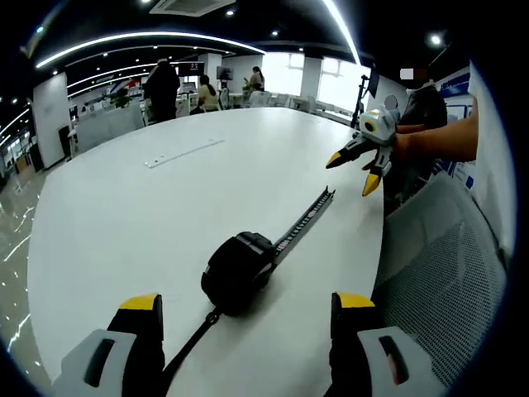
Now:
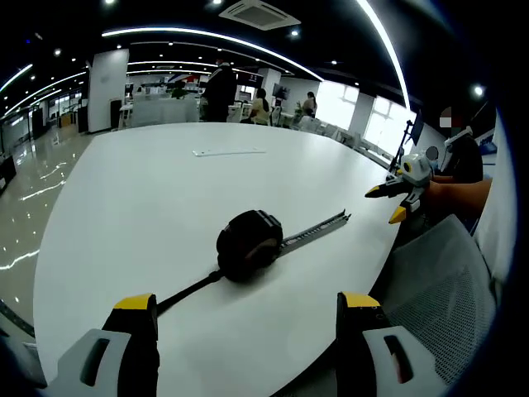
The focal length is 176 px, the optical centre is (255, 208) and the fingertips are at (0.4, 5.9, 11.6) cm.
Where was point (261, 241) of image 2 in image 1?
[256, 274]
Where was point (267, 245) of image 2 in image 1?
[262, 272]
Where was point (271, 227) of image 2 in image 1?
[262, 254]
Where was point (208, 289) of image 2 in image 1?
[210, 333]
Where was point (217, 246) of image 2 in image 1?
[204, 290]
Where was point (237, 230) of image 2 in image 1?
[221, 268]
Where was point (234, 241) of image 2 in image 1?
[222, 281]
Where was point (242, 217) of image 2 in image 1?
[223, 251]
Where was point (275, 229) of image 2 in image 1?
[267, 253]
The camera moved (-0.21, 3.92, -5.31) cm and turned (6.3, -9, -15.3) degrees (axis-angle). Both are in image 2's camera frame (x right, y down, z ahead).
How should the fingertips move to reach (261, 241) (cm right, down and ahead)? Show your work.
Match in image 1: (256, 274)
Lens distortion: small
Without the rotation = (256, 274) rotated by (-6.3, 9, 15.3) degrees = (263, 299)
Disparity in y = 299 − 241 = 58 px
Pixels from centre = 299 − 208 = 91 px
Depth = (focal length × move down − pixels from centre × move ahead) / disparity = (176 × 3.92 − 91 × (-5.31)) / 58 = (689.92 − (-483.21)) / 58 = 1173.13 / 58 = 20.2 cm
Right of the camera = (x − centre x) × depth / focal length = (261 − 255) × 20.2 / 176 = 0.7 cm
Down from the camera = (y − centre y) × depth / focal length = (241 − 208) × 20.2 / 176 = 3.8 cm
Offset = (right, down, depth) − fingertips = (0.7, 3.8, 20.2) − (0.4, 5.9, 11.6) = (0.3, -2.1, 8.6) cm
Would closing now pinch that exact spot? no
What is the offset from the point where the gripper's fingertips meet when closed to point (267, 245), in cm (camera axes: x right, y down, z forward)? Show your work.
Match in image 1: (262, 272)
Lens distortion: small
Without the rotation = (262, 272) rotated by (-6.3, 9, 15.3) degrees = (270, 299)
Disparity in y = 299 − 245 = 54 px
Pixels from centre = 299 − 208 = 91 px
Depth = (focal length × move down − pixels from centre × move ahead) / disparity = (176 × 3.92 − 91 × (-5.31)) / 54 = (689.92 − (-483.21)) / 54 = 1173.13 / 54 = 21.7 cm
Right of the camera = (x − centre x) × depth / focal length = (267 − 255) × 21.7 / 176 = 1.5 cm
Down from the camera = (y − centre y) × depth / focal length = (245 − 208) × 21.7 / 176 = 4.6 cm
Offset = (right, down, depth) − fingertips = (1.5, 4.6, 21.7) − (0.4, 5.9, 11.6) = (1.1, -1.3, 10.1) cm
Would closing now pinch that exact spot? no
